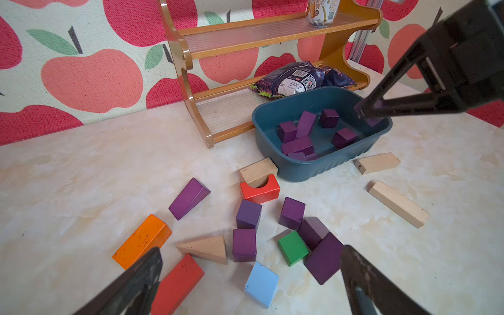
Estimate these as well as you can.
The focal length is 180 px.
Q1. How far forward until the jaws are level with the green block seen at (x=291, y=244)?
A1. 9.4 centimetres

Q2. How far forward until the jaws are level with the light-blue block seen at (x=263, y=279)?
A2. 5.2 centimetres

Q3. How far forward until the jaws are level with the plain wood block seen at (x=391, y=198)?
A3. 15.3 centimetres

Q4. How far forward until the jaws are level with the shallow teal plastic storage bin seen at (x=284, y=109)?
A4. 31.0 centimetres

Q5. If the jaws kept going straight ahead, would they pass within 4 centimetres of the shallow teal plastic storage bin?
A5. no

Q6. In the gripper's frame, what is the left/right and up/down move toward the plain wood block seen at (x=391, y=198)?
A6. 22.2 centimetres to the right / 9.5 centimetres down

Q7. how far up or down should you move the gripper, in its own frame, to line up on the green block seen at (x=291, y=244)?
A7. 11.7 centimetres down

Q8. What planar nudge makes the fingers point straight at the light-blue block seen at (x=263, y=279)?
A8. 1.6 centimetres to the right / 11.5 centimetres down

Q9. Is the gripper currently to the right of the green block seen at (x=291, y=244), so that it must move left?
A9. no

